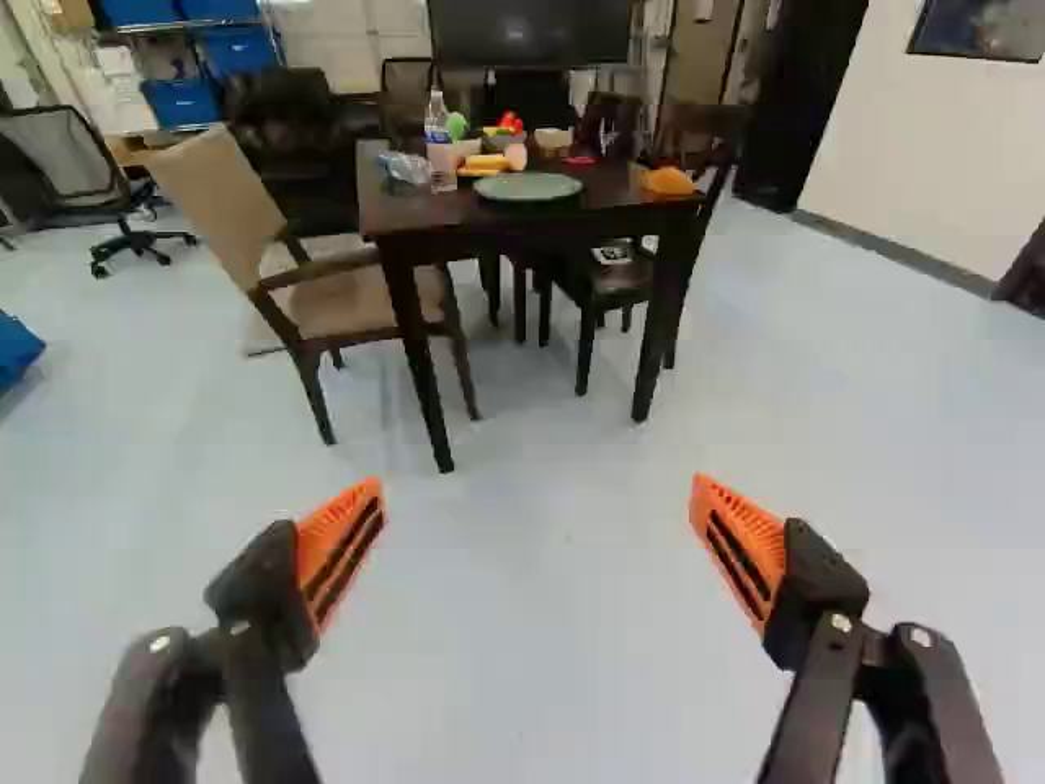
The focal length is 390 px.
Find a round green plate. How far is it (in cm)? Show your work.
Pixel: (506, 191)
Endpoints: (474, 187), (582, 187)
Size in pixels = 582 − 474 = 108 px
Actual size ≈ 24.5 cm
Distance = focal length × actual size / size in pixels = 390 × 24.5 / 108 = 88.5 cm
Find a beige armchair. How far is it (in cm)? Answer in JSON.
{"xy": [338, 306], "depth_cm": 109.7}
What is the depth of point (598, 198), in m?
0.87
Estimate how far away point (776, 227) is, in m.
2.96
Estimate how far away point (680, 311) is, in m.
1.42
